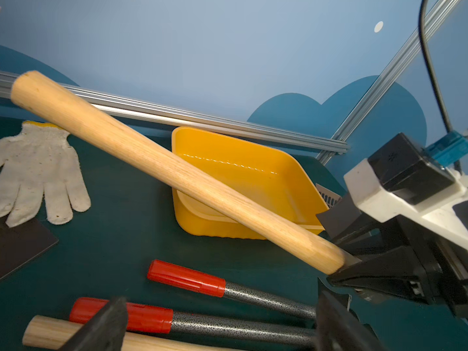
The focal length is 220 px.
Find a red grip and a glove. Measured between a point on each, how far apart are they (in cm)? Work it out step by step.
Red grip: pixel (177, 276), depth ≈ 29.4 cm
Glove: pixel (36, 156), depth ≈ 35.7 cm
Difference across the image ≈ 28.8 cm
Depth difference = 35.7 - 29.4 = 6.3 cm
Total distance = sqrt(difference across the image^2 + depth difference^2) = sqrt(28.8^2 + 6.3^2) = 29.5 cm
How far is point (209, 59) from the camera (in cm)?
47.6
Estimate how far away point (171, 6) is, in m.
0.392
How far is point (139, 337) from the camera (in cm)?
23.4
